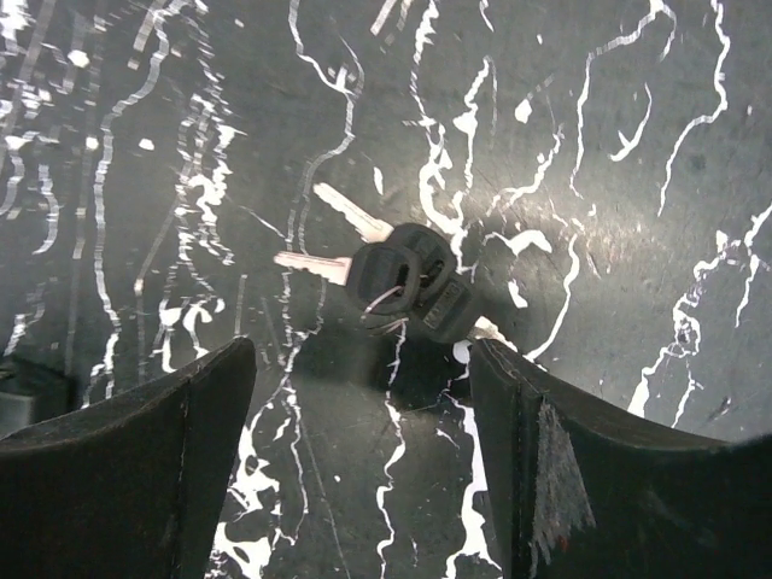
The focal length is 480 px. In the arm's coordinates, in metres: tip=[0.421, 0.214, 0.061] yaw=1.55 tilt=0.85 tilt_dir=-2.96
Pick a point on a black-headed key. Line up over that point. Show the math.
Black-headed key: at (379, 276)
Where the gripper would land: (387, 330)
Gap right in the image ≈ 0.001 m
Gap up in the image ≈ 0.022 m
Image right, in the arm's axes = (cos(yaw), sin(yaw)) = (cos(1.55), sin(1.55)) = (0.021, 1.000)
Image up, in the arm's axes = (-sin(yaw), cos(yaw)) = (-1.000, 0.021)
Move = gap right × image right + gap up × image up = 0.001 × (0.021, 1.000) + 0.022 × (-1.000, 0.021) = (-0.022, 0.001) m
New position = tip + move = (0.421, 0.214) + (-0.022, 0.001) = (0.399, 0.215) m
Distance to move = √((-0.022)² + 0.001²) = 0.022 m
Lined up before moving (within 0.02 m)? 0.022 ≥ 0.02, so no
